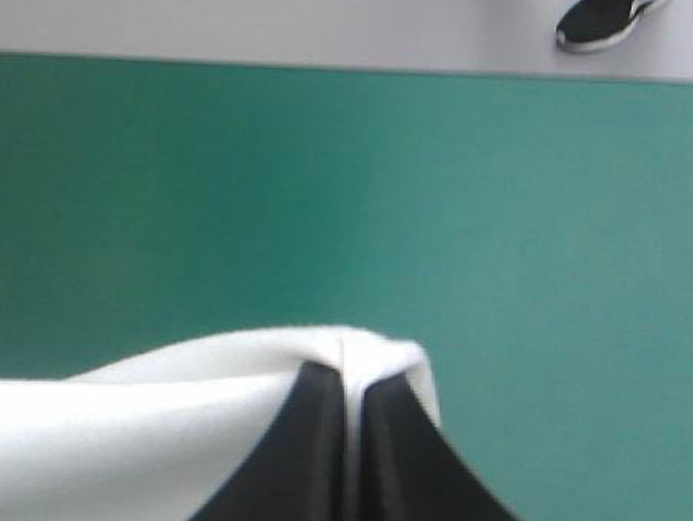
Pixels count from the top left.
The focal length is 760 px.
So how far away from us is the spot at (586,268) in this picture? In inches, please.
I'd say 17.9 in.
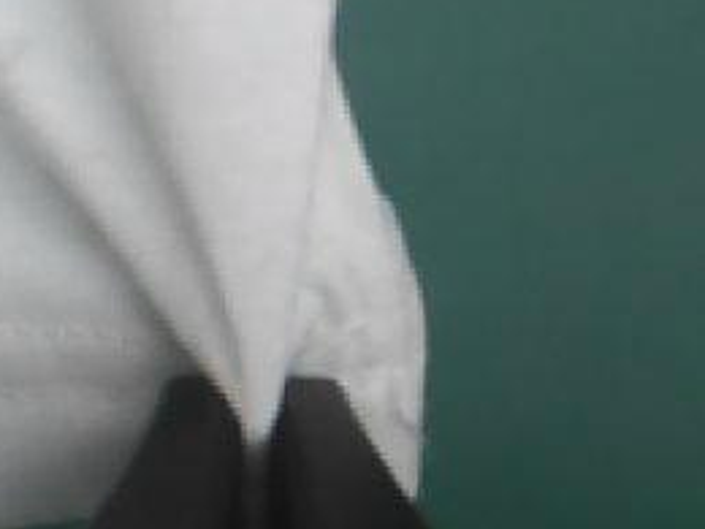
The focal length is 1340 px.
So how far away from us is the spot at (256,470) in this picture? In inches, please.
I'd say 4.4 in.
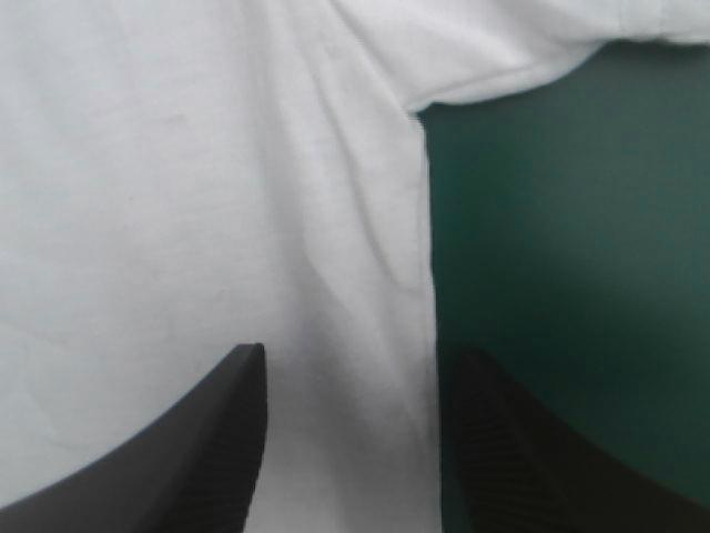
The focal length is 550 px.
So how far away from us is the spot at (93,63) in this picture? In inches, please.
I'd say 4.8 in.
